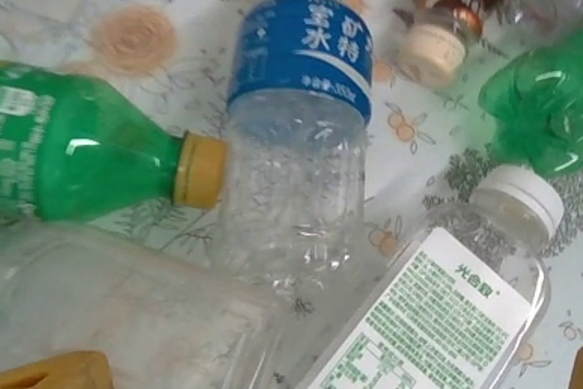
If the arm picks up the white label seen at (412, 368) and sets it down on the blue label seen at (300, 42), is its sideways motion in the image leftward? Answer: yes
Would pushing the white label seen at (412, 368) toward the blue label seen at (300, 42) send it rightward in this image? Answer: no
